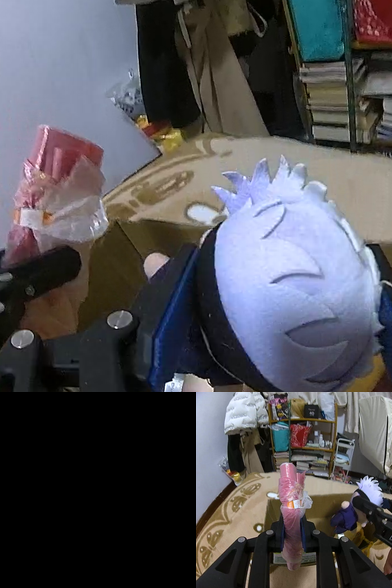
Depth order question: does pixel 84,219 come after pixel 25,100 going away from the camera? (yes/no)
No

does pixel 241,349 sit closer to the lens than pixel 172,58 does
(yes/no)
Yes

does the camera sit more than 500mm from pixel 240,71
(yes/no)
Yes

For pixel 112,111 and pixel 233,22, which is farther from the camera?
Pixel 112,111

